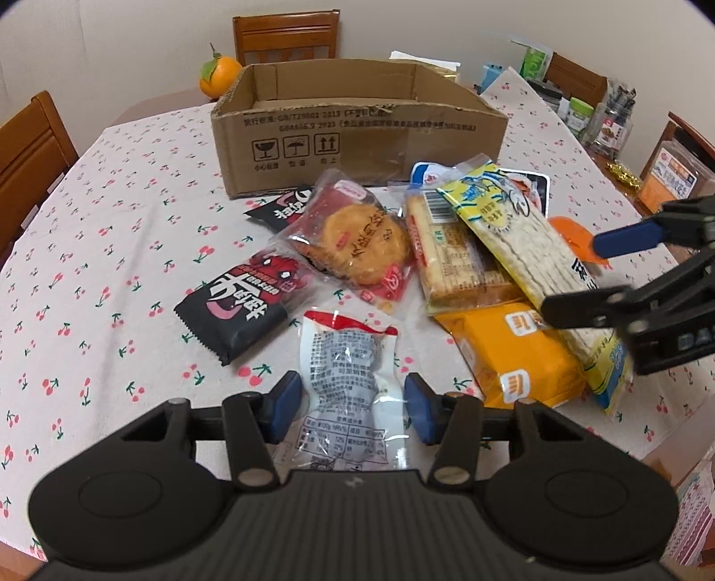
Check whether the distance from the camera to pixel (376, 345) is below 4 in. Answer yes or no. No
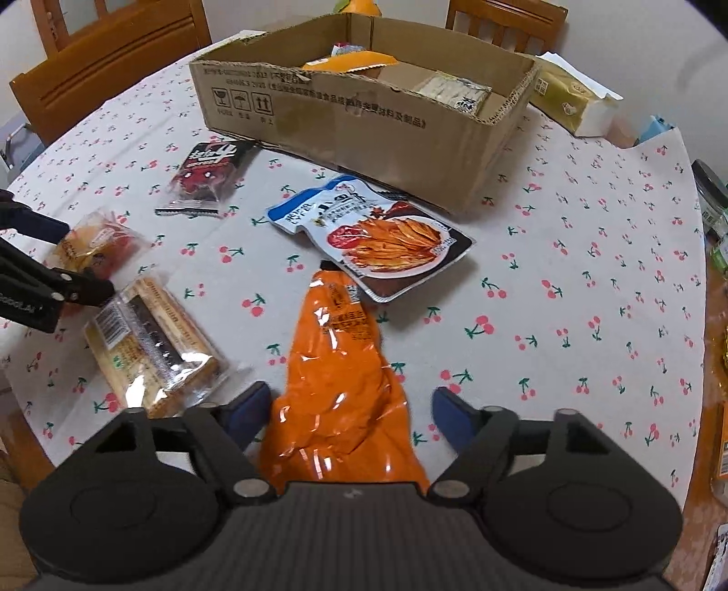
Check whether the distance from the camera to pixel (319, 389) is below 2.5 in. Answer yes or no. No
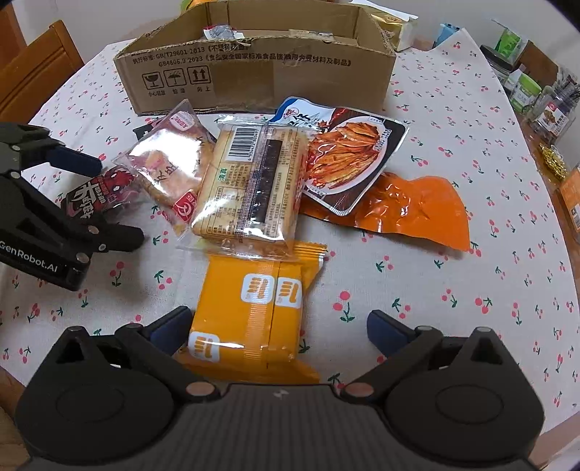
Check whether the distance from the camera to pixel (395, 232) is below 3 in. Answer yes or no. No
